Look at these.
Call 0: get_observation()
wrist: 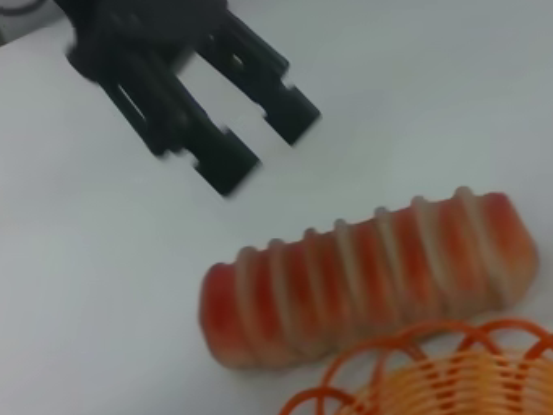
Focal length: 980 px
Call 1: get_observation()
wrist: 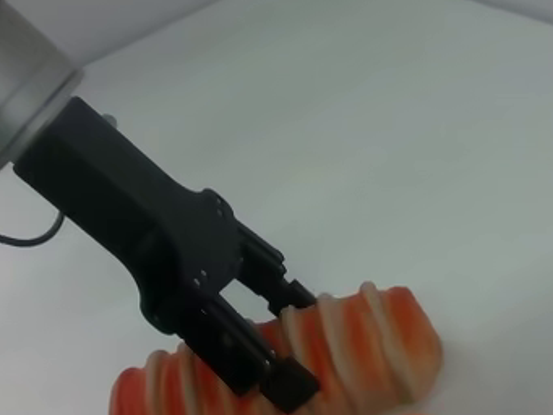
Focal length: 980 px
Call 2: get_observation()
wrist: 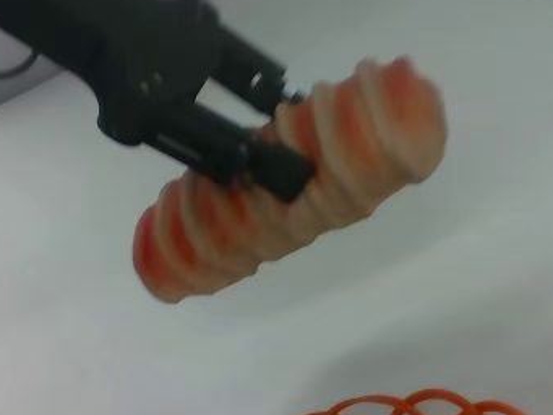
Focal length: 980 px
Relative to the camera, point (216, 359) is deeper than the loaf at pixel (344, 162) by 193 millimetres.
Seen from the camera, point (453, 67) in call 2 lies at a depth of 730 millimetres.
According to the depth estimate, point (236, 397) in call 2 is 536 millimetres from the camera.
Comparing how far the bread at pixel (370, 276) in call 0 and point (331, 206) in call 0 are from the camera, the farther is point (331, 206) in call 0.
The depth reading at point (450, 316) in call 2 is 522 millimetres.
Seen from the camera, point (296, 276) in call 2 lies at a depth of 599 millimetres.
